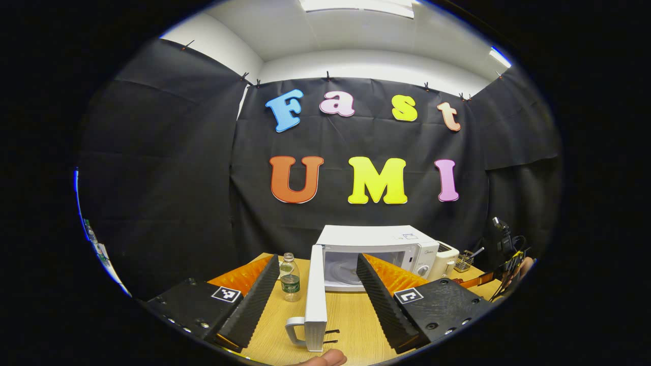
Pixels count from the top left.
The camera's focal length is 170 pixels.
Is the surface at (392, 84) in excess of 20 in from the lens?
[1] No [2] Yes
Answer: [2] Yes
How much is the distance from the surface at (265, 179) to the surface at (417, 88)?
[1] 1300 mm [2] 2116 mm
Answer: [1] 1300 mm
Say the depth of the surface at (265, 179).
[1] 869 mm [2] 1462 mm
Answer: [1] 869 mm
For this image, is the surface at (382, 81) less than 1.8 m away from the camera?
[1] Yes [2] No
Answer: [1] Yes
